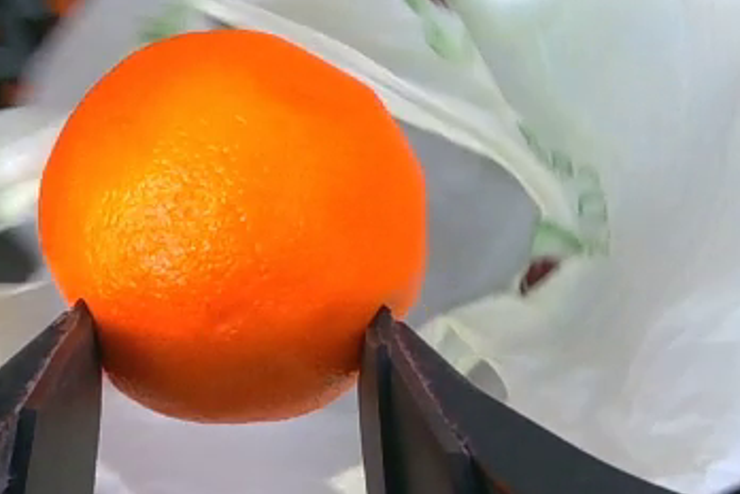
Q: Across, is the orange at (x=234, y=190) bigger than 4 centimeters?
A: yes
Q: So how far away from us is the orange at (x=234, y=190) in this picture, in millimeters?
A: 132 millimeters
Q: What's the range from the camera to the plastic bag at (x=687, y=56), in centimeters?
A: 27.7 centimeters
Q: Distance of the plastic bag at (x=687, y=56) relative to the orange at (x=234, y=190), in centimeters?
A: 21.3 centimeters
